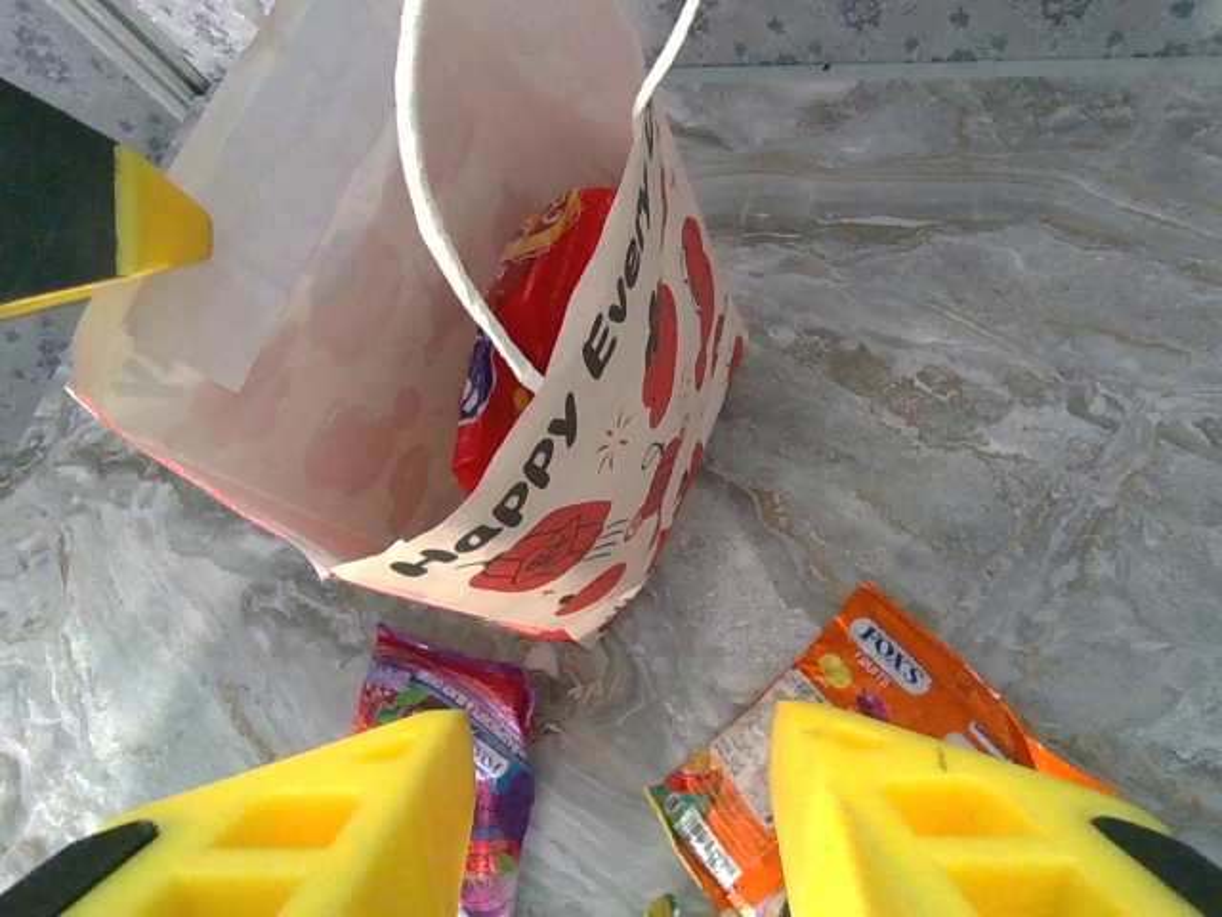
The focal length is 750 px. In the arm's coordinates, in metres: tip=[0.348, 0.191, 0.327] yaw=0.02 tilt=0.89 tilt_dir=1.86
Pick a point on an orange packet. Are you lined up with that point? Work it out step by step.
Orange packet: at (875, 663)
Where the gripper would land, going straight down: (815, 767)
Error right in the image: about 0.034 m
Error up in the image: about 0.044 m
Image right, in the arm's axes = (cos(yaw), sin(yaw)) = (cos(0.02), sin(0.02)) = (1.000, 0.020)
Image up, in the arm's axes = (-sin(yaw), cos(yaw)) = (-0.020, 1.000)
Move = error right * image right + error up * image up = 0.034 * (1.000, 0.020) + 0.044 * (-0.020, 1.000) = (0.033, 0.045) m
Goal = tip + move = (0.348, 0.191) + (0.033, 0.045) = (0.381, 0.236) m
Length of the move = sqrt(0.033^2 + 0.045^2) = 0.056 m
Lined up (within 0.02 m)? 0.056 >= 0.02, so no
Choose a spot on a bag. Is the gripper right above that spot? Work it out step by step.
Bag: at (287, 371)
Where the gripper would land, going straight down: (815, 767)
Error right in the image: about -0.145 m
Error up in the image: about 0.127 m
Image right, in the arm's axes = (cos(yaw), sin(yaw)) = (cos(0.02), sin(0.02)) = (1.000, 0.020)
Image up, in the arm's axes = (-sin(yaw), cos(yaw)) = (-0.020, 1.000)
Move = error right * image right + error up * image up = -0.145 * (1.000, 0.020) + 0.127 * (-0.020, 1.000) = (-0.148, 0.124) m
Goal = tip + move = (0.348, 0.191) + (-0.148, 0.124) = (0.200, 0.315) m
Length of the move = sqrt((-0.148)^2 + 0.124^2) = 0.193 m
Lined up (within 0.02 m)? 0.193 >= 0.02, so no
